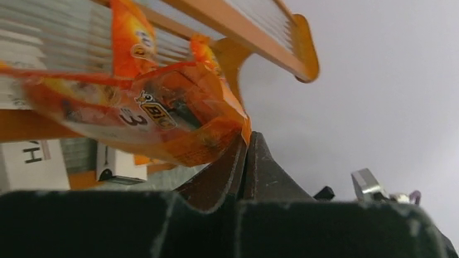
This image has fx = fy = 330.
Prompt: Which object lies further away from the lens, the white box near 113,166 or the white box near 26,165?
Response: the white box near 113,166

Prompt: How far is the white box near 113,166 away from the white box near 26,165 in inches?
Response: 4.3 inches

